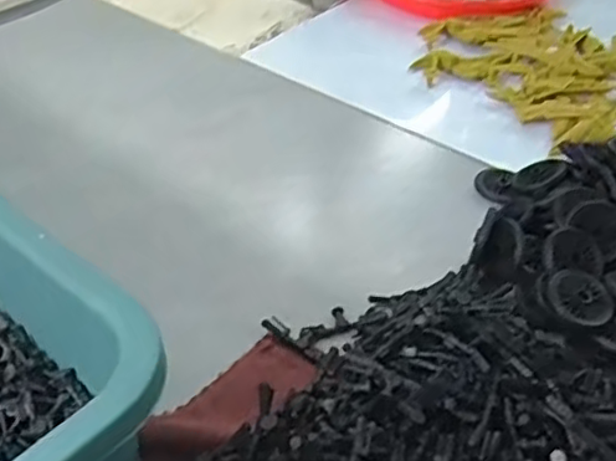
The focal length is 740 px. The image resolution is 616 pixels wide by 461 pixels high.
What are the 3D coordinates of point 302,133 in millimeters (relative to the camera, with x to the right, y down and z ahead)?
(-4, -73, 555)

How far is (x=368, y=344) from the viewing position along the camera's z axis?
0.387m

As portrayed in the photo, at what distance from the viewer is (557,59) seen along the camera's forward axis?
62.9cm

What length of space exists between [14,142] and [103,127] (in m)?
0.064

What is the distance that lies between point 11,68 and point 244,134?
20.8cm

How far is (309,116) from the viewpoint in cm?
57.8

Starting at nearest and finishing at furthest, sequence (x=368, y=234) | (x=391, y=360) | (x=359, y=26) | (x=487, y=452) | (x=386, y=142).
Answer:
(x=487, y=452) → (x=391, y=360) → (x=368, y=234) → (x=386, y=142) → (x=359, y=26)

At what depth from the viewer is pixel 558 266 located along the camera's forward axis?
421mm

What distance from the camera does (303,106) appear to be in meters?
0.592

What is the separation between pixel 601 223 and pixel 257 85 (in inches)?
12.09

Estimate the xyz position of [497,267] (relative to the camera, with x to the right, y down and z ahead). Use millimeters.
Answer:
(114, 22, 439)

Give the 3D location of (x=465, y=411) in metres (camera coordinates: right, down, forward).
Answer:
(0.073, 0.084, 0.342)

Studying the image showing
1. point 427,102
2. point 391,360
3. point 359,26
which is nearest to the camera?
point 391,360

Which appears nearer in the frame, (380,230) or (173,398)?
(173,398)

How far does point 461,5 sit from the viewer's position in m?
0.731

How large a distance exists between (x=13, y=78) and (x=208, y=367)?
0.339m

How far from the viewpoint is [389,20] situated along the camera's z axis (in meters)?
0.736

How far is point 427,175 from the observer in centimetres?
53.1

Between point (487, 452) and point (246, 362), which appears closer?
point (487, 452)

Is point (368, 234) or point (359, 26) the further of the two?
point (359, 26)

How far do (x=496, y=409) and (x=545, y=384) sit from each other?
0.028 meters

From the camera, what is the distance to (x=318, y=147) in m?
0.543

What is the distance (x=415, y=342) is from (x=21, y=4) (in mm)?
562
